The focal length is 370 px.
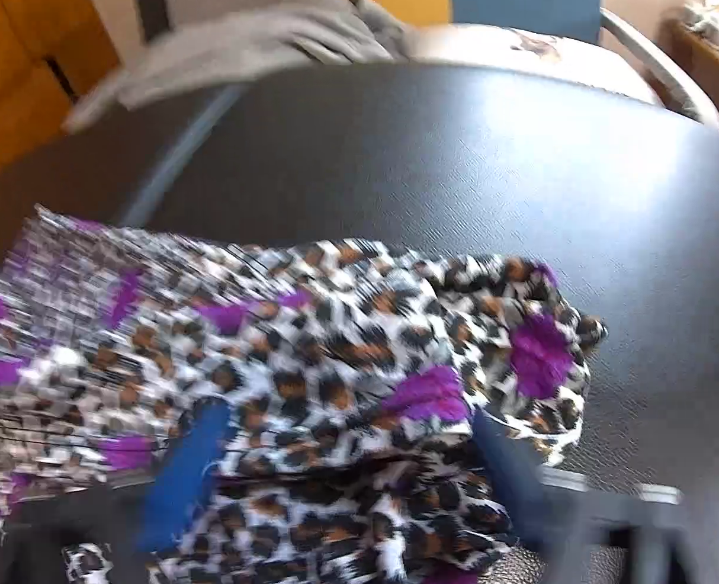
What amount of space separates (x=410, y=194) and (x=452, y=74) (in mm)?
190

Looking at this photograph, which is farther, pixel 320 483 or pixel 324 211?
pixel 324 211

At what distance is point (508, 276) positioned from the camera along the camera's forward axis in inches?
5.51

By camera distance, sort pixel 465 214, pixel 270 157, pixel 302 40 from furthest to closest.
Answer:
pixel 302 40
pixel 270 157
pixel 465 214

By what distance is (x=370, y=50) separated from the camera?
620 millimetres

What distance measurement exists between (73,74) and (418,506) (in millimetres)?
1552

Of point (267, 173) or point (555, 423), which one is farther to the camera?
point (267, 173)

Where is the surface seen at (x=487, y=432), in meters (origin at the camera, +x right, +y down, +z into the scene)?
(0.032, 0.034, 0.081)

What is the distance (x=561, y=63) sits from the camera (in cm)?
46.9

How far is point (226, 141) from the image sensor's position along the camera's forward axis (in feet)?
0.924

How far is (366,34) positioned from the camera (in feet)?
2.090

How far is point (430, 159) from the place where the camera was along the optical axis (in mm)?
231

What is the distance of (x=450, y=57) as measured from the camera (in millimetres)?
519

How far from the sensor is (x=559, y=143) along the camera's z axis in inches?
9.11

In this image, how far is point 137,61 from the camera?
658 millimetres

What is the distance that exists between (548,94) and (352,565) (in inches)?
14.88

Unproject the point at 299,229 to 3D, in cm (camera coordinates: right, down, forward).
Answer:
(-3.4, -3.6, 20.8)

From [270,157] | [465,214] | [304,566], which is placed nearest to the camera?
[304,566]

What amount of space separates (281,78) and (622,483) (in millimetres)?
444

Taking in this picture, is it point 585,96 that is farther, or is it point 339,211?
point 585,96

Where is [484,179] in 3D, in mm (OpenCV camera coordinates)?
(80, -72, 215)

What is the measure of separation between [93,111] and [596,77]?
1030 mm

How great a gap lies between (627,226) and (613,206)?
0.70 inches
